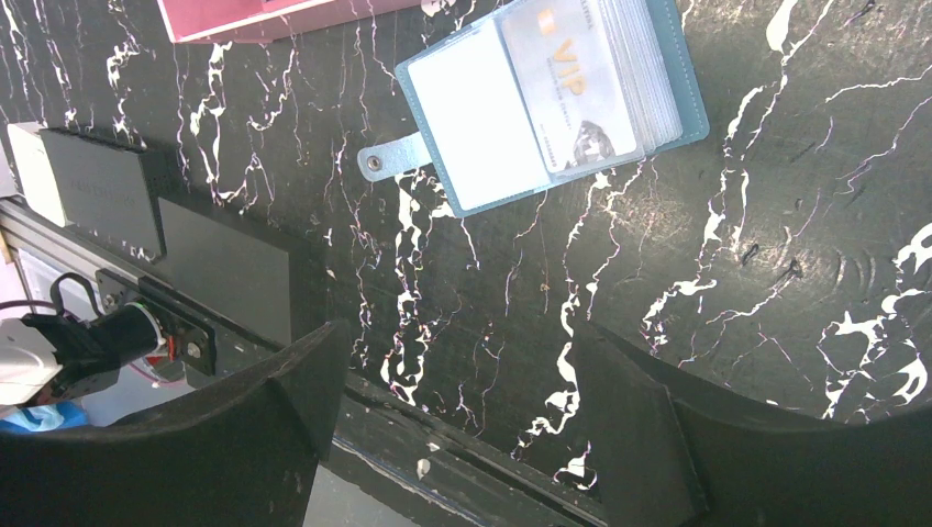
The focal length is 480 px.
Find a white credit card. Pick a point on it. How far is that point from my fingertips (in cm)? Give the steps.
Where the fingertips would meet: at (460, 329), depth ≈ 14.9 cm
White credit card: at (554, 35), depth ≈ 23.9 cm
Ahead = object depth - fingertip depth = 23.9 - 14.9 = 9.0 cm
Right of the fingertips ≈ 4.6 cm
Down from the fingertips ≈ -13.7 cm
Distance = sqrt(ahead^2 + right^2 + down^2) = sqrt(9.0^2 + 4.6^2 + (-13.7)^2) = 17.0 cm
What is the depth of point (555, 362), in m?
0.342
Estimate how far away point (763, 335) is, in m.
0.271
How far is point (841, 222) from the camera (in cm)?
23.4
